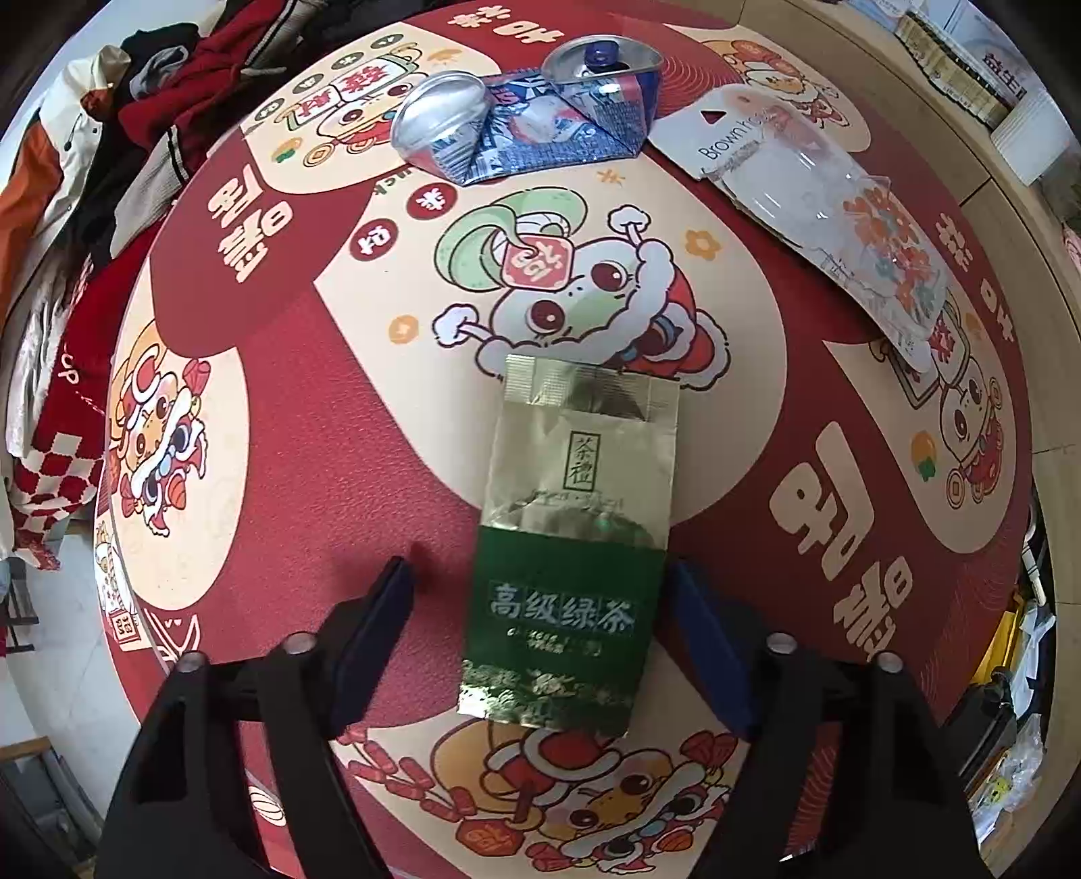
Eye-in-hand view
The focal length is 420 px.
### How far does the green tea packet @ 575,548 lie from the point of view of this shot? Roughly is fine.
11 centimetres

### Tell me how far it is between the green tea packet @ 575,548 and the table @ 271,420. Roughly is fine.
12 centimetres

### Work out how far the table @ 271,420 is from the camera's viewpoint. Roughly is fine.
13 centimetres

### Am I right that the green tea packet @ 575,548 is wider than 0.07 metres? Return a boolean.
false

